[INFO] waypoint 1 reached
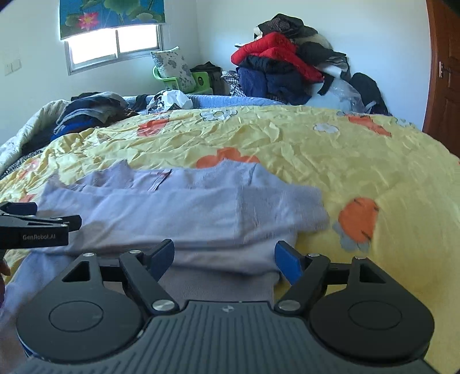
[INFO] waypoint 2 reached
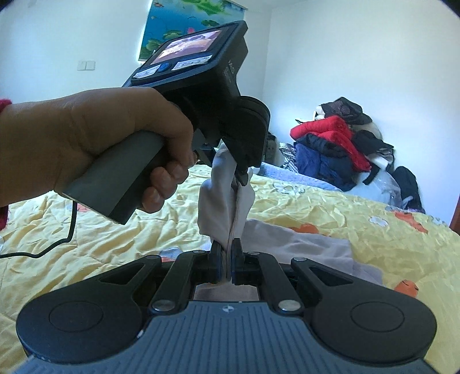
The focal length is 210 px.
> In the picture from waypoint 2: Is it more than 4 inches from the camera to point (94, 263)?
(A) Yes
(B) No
(A) Yes
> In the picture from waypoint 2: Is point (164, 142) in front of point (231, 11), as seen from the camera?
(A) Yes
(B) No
(A) Yes
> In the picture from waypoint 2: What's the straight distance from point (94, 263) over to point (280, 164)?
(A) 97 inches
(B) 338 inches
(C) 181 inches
(A) 97 inches
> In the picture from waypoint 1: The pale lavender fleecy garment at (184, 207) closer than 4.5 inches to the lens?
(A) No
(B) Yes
(A) No
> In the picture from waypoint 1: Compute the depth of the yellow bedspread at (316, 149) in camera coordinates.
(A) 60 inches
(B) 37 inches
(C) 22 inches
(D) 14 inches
(D) 14 inches
